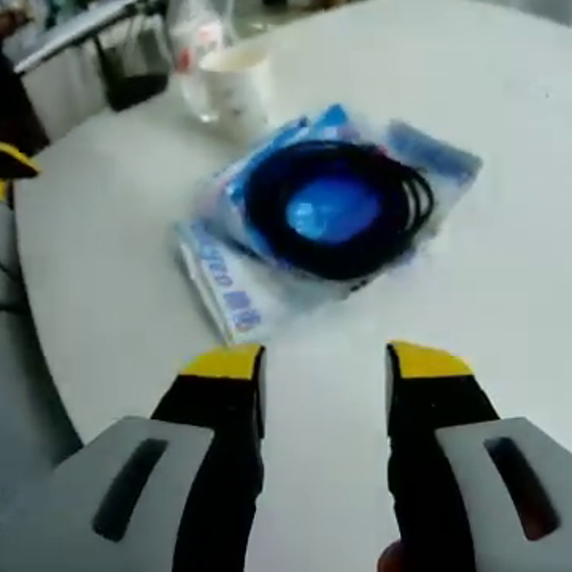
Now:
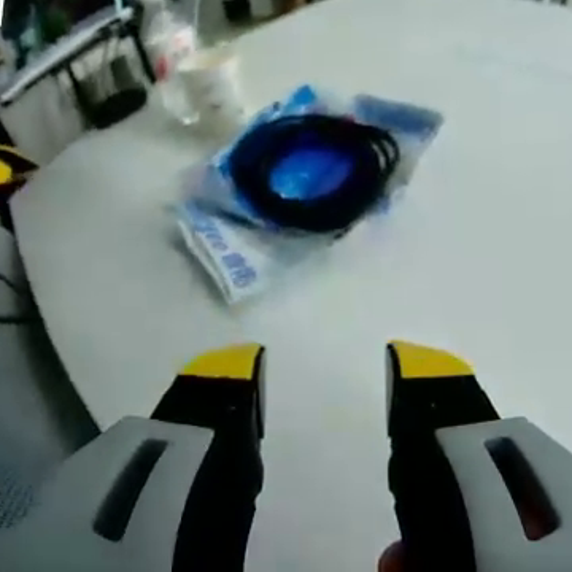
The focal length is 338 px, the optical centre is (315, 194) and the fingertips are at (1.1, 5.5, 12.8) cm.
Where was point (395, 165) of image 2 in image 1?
[426, 217]
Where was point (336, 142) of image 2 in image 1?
[365, 174]
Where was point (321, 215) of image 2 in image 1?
[339, 259]
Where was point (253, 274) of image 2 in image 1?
[258, 318]
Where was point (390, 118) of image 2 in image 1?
[425, 155]
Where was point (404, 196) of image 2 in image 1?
[430, 247]
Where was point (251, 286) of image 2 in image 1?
[255, 330]
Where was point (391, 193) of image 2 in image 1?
[418, 245]
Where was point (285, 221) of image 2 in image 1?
[299, 263]
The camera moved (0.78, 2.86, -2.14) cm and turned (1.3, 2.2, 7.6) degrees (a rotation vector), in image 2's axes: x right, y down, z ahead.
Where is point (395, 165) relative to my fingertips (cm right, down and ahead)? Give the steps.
In image 1: (426, 217)
Lens distortion: small
Without the rotation = (426, 217) rotated by (-1.3, -2.2, -7.6) degrees = (415, 210)
Disparity in y = 210 - 165 = 45 px
Pixels from centre = 210 - 194 = 16 px
Depth = (focal length * move down - pixels from centre * move ahead) / disparity = (338 * 2.86 - 16 * (-2.14)) / 45 = (966.68 - (-34.24)) / 45 = 1000.92 / 45 = 22.2 cm
Right of the camera = (x - centre x) * depth / focal length = (395 - 315) * 22.2 / 338 = 5.3 cm
Down from the camera = (y - centre y) * depth / focal length = (165 - 194) * 22.2 / 338 = -1.9 cm
Offset = (right, down, depth) - fingertips = (5.3, -1.9, 22.2) - (1.1, 5.5, 12.8) = (4.2, -7.4, 9.4) cm
Is that point where the fingertips would close? no
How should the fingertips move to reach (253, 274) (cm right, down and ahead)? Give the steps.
In image 1: (258, 318)
Lens distortion: too large to triangulate
Depth: about 19.5 cm
Right of the camera: about -3.7 cm
Down from the camera: about 4.8 cm
Offset = (right, down, depth) - fingertips = (-3.7, 4.8, 19.5) - (1.1, 5.5, 12.8) = (-4.8, -0.7, 6.7) cm
Is that point where the fingertips would close? no
